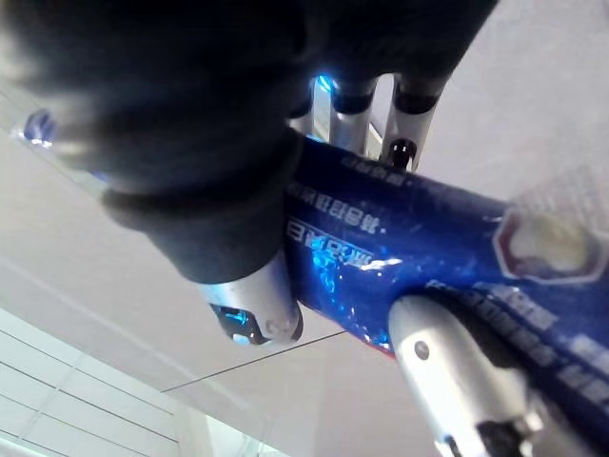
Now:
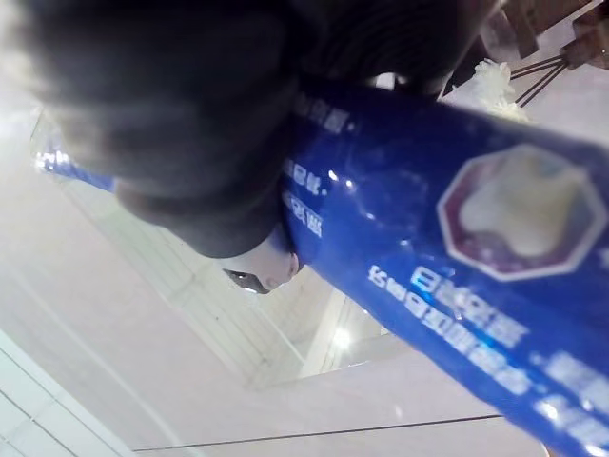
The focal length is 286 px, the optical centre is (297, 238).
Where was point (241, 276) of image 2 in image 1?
on the gripper
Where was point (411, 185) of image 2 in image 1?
moved
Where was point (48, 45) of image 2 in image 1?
on the gripper
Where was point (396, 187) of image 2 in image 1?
moved
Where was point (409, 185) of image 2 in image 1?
moved
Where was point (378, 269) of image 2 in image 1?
moved
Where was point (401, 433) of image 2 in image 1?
hidden
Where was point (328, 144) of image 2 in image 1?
moved
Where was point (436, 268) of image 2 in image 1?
moved
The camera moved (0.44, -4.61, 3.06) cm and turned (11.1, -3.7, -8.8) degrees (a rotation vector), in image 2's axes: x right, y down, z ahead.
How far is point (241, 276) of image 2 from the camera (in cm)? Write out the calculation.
Same point in image 1: it moves with the camera, so can't triangulate
Depth by eye ~ 9.4 cm
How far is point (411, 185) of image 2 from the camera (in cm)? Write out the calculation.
Same point in image 1: it moved, so can't triangulate
Depth by eye ~ 6.3 cm
